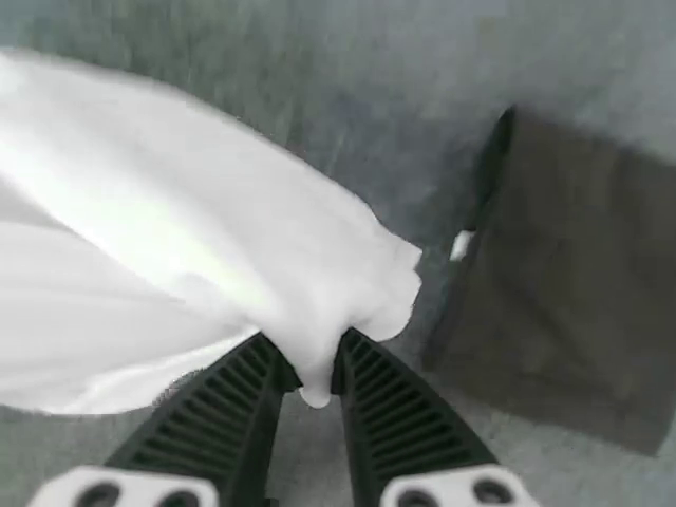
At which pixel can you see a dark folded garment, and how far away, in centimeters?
(570, 286), 27.3 centimeters

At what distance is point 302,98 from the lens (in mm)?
271

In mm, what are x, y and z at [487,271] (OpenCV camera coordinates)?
(77, 10, 262)

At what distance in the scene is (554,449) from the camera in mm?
297

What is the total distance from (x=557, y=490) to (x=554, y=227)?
6.55 inches

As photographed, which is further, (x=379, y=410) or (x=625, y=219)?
(x=625, y=219)

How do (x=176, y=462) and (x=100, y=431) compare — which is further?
(x=100, y=431)

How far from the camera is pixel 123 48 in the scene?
261 mm

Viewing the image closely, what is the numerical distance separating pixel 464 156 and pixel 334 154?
3.03 inches

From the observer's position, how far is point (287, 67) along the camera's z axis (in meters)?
0.270

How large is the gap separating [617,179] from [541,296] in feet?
0.279

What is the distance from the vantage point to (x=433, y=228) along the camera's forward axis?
0.924ft

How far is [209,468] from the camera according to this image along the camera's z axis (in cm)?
8.1

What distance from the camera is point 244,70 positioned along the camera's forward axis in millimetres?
268

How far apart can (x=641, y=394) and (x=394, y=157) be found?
200 millimetres

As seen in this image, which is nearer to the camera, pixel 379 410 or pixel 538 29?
pixel 379 410

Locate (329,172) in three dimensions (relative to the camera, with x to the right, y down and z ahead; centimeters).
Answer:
(-1.1, -4.7, 27.4)

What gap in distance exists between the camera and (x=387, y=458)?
0.084 metres
